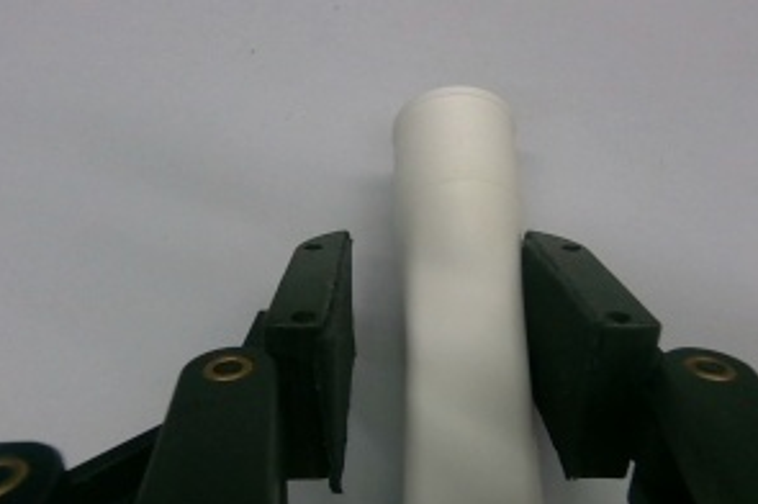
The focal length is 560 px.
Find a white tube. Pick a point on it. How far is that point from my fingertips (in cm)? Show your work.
Where the fingertips would meet: pixel (449, 340), depth ~ 11.2 cm
White tube: pixel (466, 387), depth ~ 8.0 cm
Ahead = object depth - fingertip depth = 8.0 - 11.2 = -3.2 cm
Right of the fingertips ~ -0.1 cm
Down from the fingertips ~ 0.5 cm
Straight-line distance = sqrt(ahead**2 + right**2 + down**2) = sqrt((-3.2)**2 + (-0.1)**2 + 0.5**2) = 3.2 cm
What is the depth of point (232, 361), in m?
0.07
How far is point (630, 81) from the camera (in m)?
0.14
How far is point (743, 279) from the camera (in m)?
0.11
